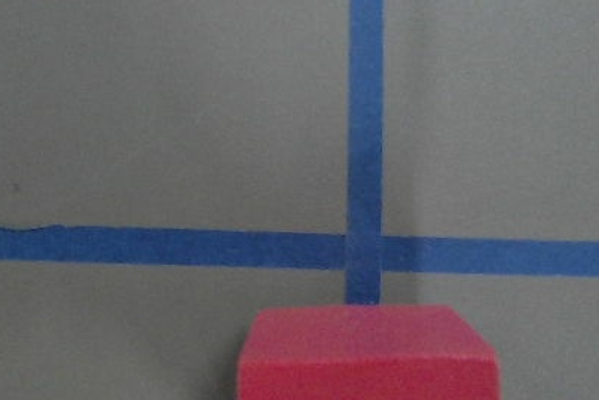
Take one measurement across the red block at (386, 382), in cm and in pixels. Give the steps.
Actual size: about 5.2 cm
Edges: (238, 382), (498, 382)
Apparent size = 498 - 238 = 260 px
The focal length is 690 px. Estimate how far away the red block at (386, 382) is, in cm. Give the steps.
Distance = focal length * actual size / apparent size = 690 * 5.2 / 260 = 13.8 cm
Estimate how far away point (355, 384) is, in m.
0.136
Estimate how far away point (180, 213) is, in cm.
19.3
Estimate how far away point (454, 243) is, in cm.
19.6
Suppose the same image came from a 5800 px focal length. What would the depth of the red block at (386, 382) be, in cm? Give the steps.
Distance = focal length * actual size / apparent size = 5800 * 5.2 / 260 = 116.0 cm
